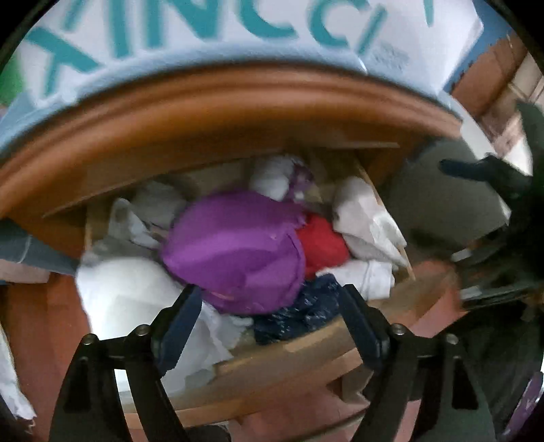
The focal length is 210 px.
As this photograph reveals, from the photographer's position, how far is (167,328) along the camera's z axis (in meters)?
0.071

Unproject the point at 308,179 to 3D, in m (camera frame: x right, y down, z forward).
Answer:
(0.052, -0.070, 0.277)

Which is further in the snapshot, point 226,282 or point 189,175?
point 189,175

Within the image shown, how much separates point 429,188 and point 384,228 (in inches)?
7.23

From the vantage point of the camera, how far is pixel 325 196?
0.296 m

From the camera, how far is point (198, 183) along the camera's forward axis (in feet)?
0.859

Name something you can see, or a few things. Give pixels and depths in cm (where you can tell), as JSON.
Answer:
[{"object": "purple garment", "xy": [237, 251], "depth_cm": 17.2}, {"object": "open wooden drawer", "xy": [299, 356]}]

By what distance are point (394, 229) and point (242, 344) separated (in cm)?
21.3

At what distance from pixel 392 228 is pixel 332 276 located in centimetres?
8.8

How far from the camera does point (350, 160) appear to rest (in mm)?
261

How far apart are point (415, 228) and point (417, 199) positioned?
0.058 metres

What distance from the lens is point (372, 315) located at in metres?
0.079

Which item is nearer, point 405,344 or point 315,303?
point 405,344

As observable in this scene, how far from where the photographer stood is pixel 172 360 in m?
0.068

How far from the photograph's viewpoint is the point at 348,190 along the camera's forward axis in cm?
22.3

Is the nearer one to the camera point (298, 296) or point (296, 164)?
point (298, 296)

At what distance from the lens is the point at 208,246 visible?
165mm

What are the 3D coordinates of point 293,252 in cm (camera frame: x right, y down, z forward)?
(2.1, 2.0, 19.4)
